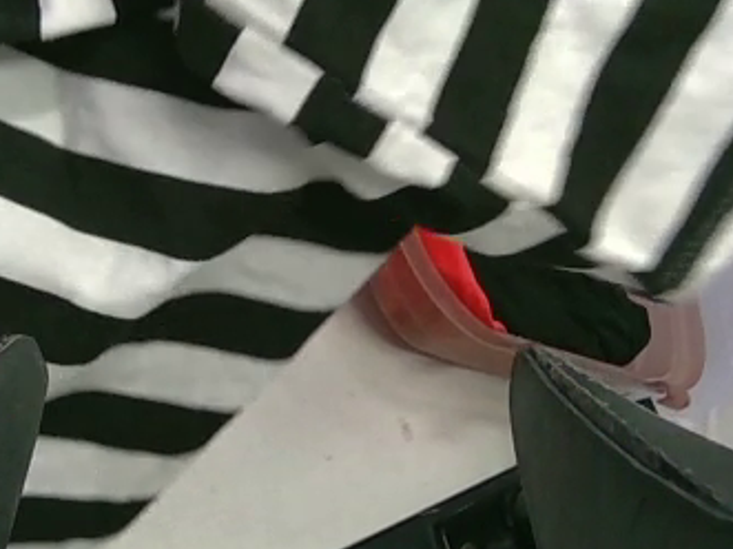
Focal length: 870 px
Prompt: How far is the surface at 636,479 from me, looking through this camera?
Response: 9.4 cm

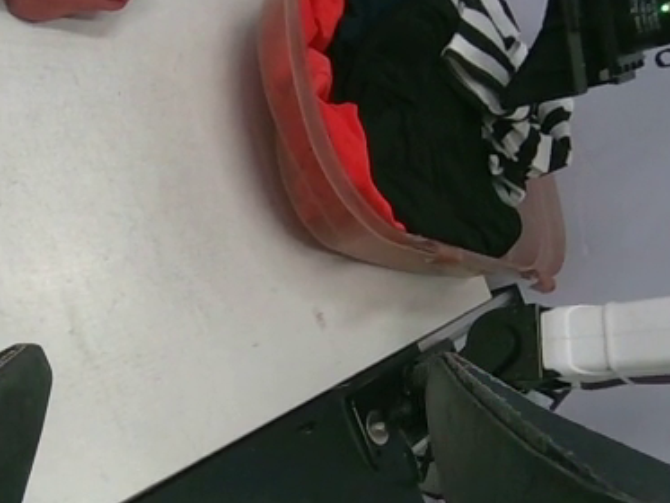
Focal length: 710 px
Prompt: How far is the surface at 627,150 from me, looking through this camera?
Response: 83.2 cm

